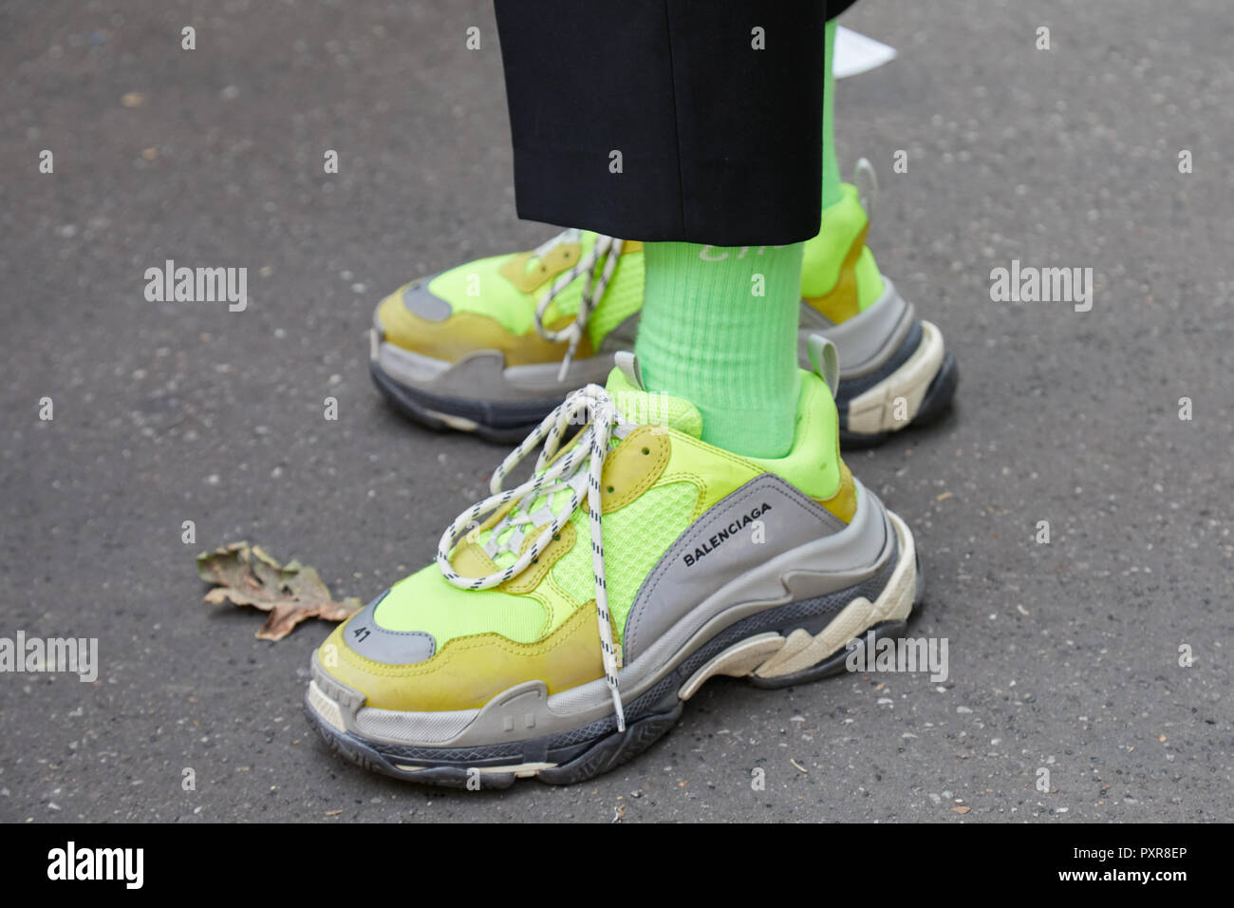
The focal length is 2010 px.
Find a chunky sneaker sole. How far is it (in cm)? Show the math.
Location: (661, 678)
Endpoints: (369, 767), (917, 570)
Size in the image = sqrt((917 - 369)^2 + (767 - 570)^2) = 582 px
Real size ≈ 26.9 cm
Depth = focal length * real size / size in the image = 2010 * 26.9 / 582 = 92.9 cm
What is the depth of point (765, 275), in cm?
91.7
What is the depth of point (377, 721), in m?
0.903
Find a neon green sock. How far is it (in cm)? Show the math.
Location: (724, 339)
Endpoints: (695, 245), (764, 455)
Size in the image = sqrt((764 - 695)^2 + (455 - 245)^2) = 221 px
Real size ≈ 10.2 cm
Depth = focal length * real size / size in the image = 2010 * 10.2 / 221 = 92.8 cm
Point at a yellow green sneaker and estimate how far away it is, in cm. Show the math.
Location: (616, 595)
Endpoints: (315, 723), (863, 485)
Size in the image = sqrt((863 - 315)^2 + (723 - 485)^2) = 597 px
Real size ≈ 27.3 cm
Depth = focal length * real size / size in the image = 2010 * 27.3 / 597 = 91.9 cm
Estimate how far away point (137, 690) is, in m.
0.995
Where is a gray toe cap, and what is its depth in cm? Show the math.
Location: (386, 639)
Endpoints: (346, 624), (432, 656)
Size in the image = sqrt((432 - 346)^2 + (656 - 624)^2) = 92 px
Real size ≈ 4.1 cm
Depth = focal length * real size / size in the image = 2010 * 4.1 / 92 = 89.6 cm
